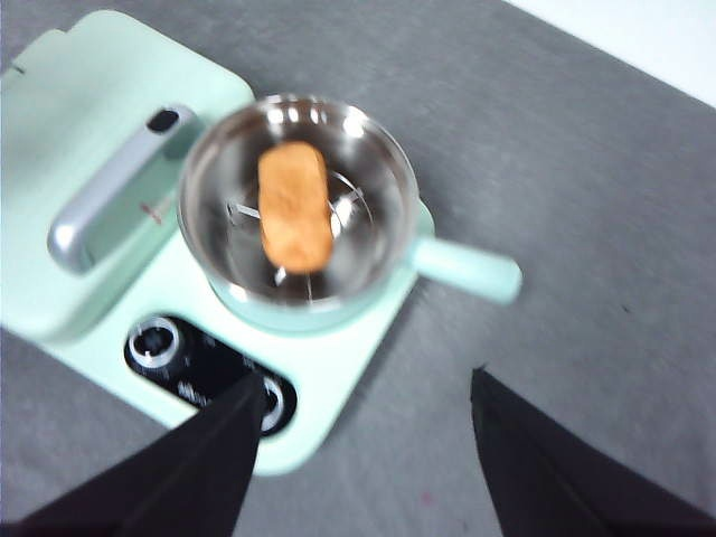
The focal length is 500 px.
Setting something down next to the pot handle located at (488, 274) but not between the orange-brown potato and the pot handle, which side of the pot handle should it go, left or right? Right
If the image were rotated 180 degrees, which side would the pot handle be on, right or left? Left
